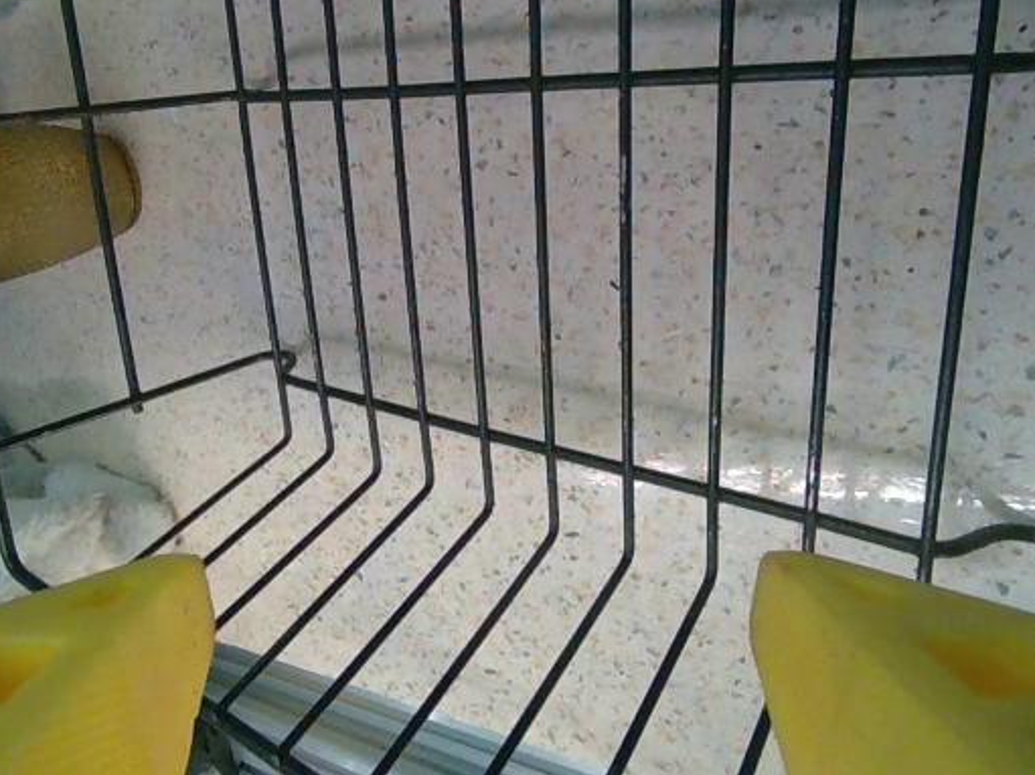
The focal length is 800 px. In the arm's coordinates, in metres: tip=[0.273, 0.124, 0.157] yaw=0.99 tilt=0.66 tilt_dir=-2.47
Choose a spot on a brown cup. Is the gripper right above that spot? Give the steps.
Brown cup: at (13, 181)
Going straight down, the gripper lands at: (814, 307)
Offset right in the image ≈ -0.303 m
Offset up in the image ≈ 0.022 m
Image right, in the arm's axes = (cos(yaw), sin(yaw)) = (cos(0.99), sin(0.99)) = (0.549, 0.836)
Image up, in the arm's axes = (-sin(yaw), cos(yaw)) = (-0.836, 0.549)
Move = offset right × image right + offset up × image up = -0.303 × (0.549, 0.836) + 0.022 × (-0.836, 0.549) = (-0.185, -0.241) m
New position = tip + move = (0.273, 0.124) + (-0.185, -0.241) = (0.088, -0.117) m
Distance to move = √((-0.185)² + (-0.241)²) = 0.304 m
Lined up (within 0.02 m)? 0.304 ≥ 0.02, so no
